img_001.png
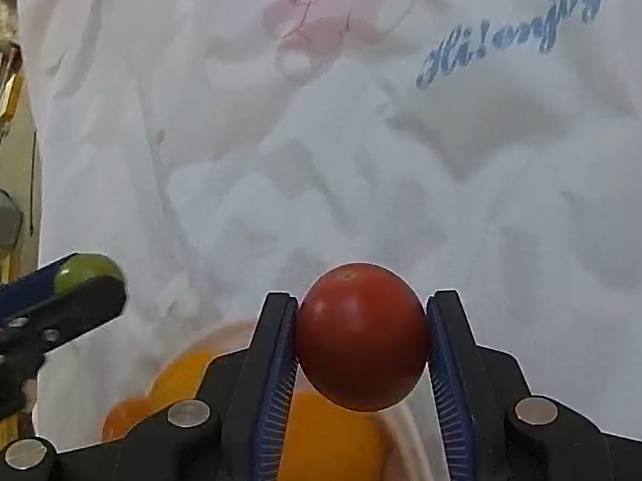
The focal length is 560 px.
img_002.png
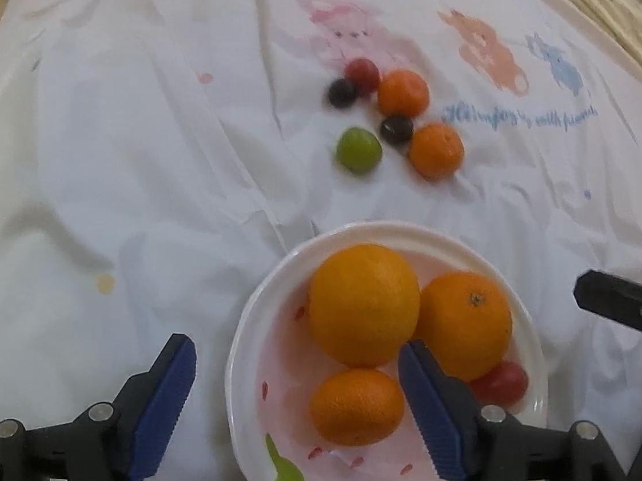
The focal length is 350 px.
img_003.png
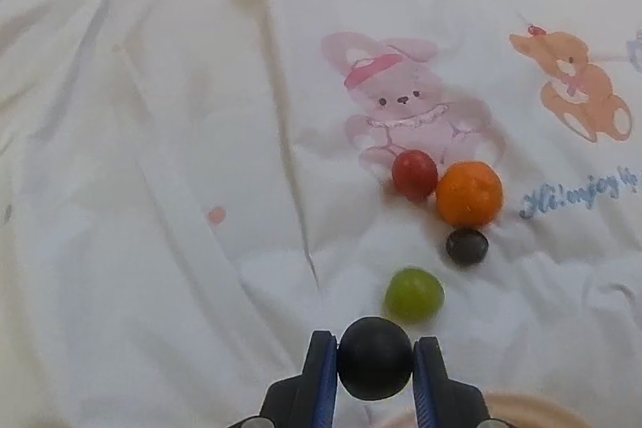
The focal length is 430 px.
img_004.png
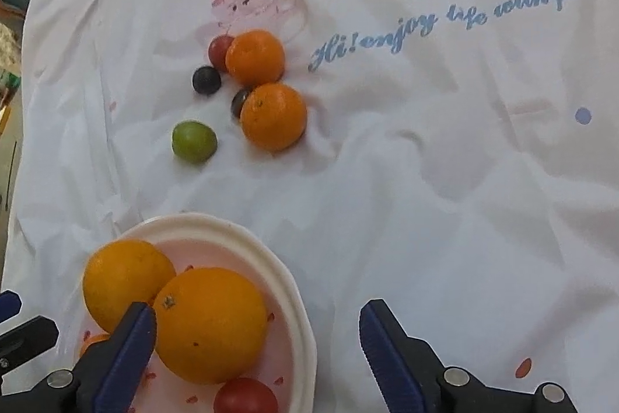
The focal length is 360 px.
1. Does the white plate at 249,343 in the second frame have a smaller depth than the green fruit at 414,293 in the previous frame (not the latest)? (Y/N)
Y
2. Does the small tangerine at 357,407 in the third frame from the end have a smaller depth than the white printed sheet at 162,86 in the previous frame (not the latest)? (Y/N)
Y
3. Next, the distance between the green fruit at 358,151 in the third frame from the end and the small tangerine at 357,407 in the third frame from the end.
~159 mm
